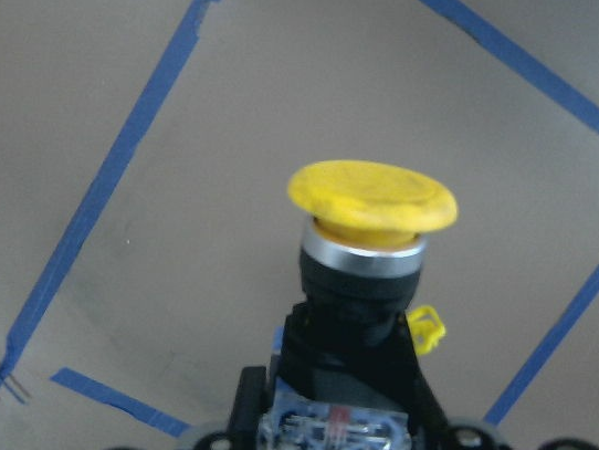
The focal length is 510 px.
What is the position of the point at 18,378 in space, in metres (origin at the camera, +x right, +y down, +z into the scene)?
(-0.138, 0.075, 0.250)

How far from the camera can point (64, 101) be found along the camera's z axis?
22.0 cm

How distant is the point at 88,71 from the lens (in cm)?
21.8

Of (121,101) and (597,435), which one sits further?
(597,435)

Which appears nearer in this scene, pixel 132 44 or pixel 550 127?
pixel 132 44

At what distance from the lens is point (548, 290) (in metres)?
0.271

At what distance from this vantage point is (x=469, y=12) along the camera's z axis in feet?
0.755

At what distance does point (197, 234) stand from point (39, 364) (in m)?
0.101

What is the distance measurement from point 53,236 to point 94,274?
26 mm

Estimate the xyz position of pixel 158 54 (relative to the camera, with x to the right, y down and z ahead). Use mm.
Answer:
(-61, -74, 219)

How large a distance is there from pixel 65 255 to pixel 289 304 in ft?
0.355

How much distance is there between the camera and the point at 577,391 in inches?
11.41

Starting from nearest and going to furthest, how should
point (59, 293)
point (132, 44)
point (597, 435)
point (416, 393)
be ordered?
point (416, 393)
point (132, 44)
point (59, 293)
point (597, 435)

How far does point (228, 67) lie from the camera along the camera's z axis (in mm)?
224

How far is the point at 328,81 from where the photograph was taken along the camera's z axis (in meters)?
0.231

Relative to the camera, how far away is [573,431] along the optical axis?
29.6 centimetres

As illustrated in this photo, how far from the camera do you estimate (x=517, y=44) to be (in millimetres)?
237

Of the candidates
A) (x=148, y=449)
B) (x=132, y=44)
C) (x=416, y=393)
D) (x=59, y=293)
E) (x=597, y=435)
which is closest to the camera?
(x=416, y=393)

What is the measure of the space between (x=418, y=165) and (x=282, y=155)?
65 mm

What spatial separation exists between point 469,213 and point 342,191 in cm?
15.9

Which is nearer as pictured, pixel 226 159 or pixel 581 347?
pixel 226 159

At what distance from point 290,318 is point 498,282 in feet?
0.560

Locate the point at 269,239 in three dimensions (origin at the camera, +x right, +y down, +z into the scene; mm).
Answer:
(-15, 7, 246)
